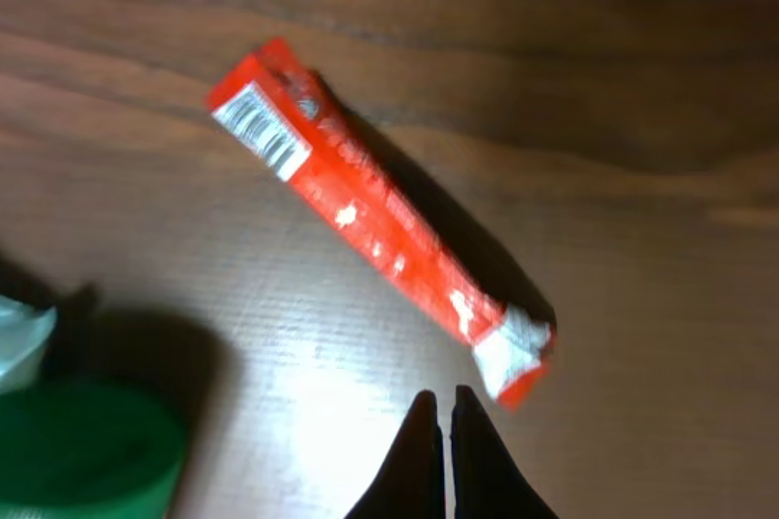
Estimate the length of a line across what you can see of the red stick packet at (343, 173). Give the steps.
Actual span ≈ 14.7 cm
Opposite edges: (236, 66), (541, 373)
Span in the image = √((541 - 236)² + (373 - 66)²) = 433 px
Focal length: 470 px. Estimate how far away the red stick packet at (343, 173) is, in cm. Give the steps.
Depth = focal length × actual span / span in the image = 470 × 14.7 / 433 = 16.0 cm
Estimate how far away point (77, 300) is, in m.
0.17
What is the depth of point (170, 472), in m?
0.15
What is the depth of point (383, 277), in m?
0.17
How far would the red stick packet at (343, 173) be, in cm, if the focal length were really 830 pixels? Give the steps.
Depth = focal length × actual span / span in the image = 830 × 14.7 / 433 = 28.2 cm
